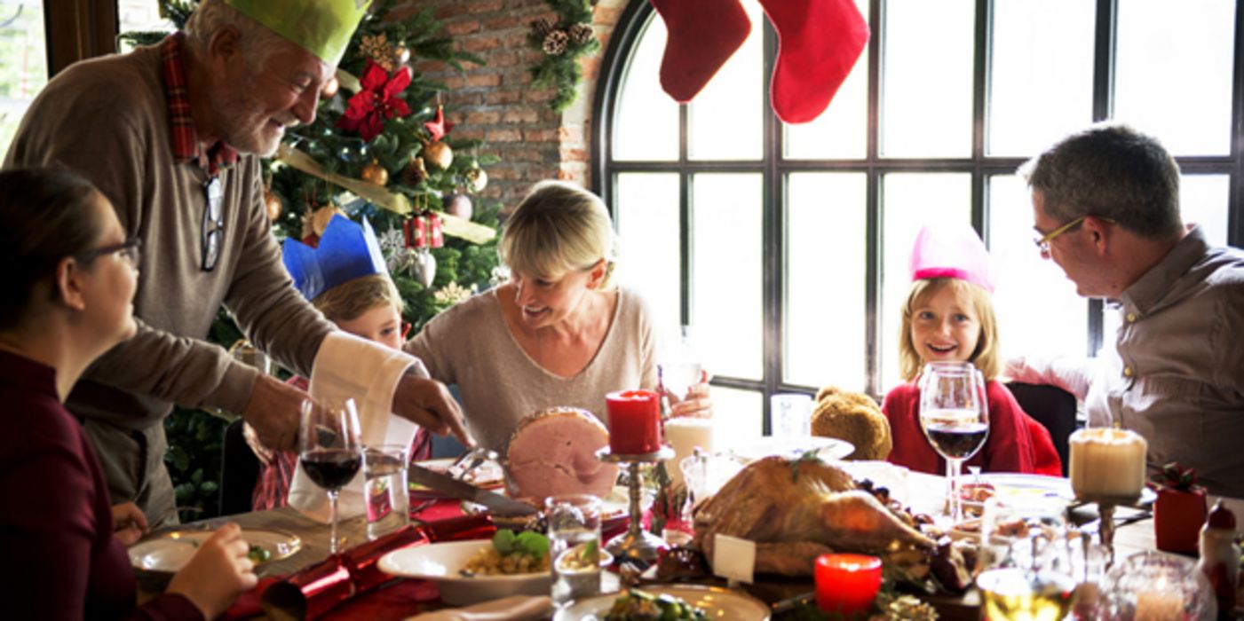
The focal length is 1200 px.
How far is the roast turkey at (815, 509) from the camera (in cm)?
156.1
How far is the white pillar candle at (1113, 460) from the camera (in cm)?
149.3
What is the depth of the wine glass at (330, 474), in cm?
170.2
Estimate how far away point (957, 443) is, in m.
1.86
